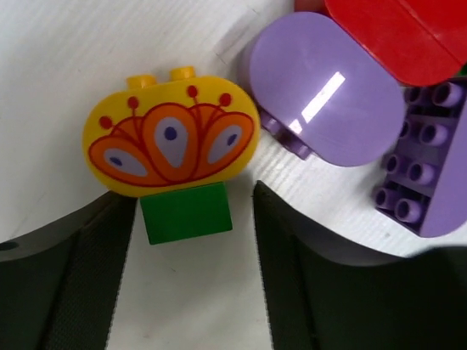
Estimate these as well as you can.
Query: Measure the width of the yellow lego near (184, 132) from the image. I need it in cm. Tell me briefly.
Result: From the image, the width of the yellow lego near (184, 132) is estimated at 3.7cm.
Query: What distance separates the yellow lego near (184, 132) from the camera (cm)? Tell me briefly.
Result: From the viewpoint of this photo, the yellow lego near (184, 132) is 11.4cm away.
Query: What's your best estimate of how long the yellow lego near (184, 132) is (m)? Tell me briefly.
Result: The estimated length of the yellow lego near (184, 132) is 0.062m.
